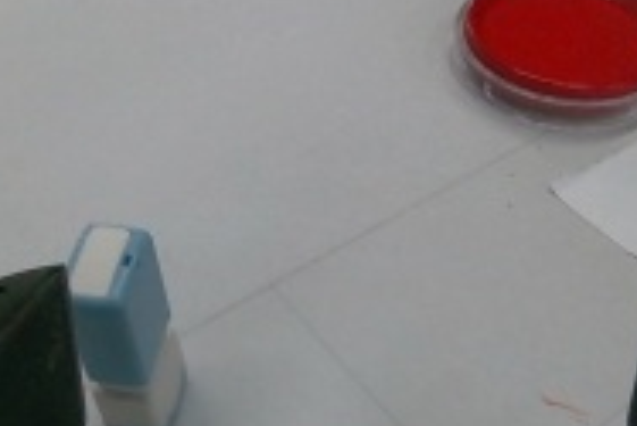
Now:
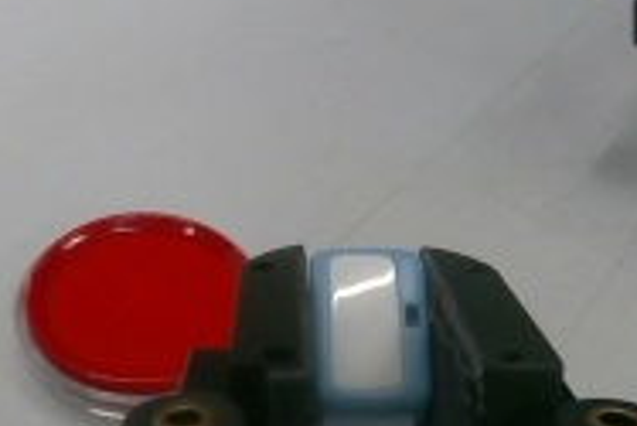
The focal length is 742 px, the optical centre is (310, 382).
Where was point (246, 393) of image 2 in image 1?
on the gripper
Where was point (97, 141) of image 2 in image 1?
out of view
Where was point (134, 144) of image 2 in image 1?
out of view
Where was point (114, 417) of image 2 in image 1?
[528, 122]
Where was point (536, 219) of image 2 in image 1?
out of view
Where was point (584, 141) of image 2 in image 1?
out of view
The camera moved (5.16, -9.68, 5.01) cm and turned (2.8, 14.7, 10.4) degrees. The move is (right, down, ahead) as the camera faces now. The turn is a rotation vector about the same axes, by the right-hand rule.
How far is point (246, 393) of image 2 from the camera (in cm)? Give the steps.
In image 1: it moves with the camera, so can't triangulate
Depth ≈ 8.7 cm
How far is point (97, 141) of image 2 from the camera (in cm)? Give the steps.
In image 1: out of view, so can't triangulate
Depth ≈ 30.2 cm
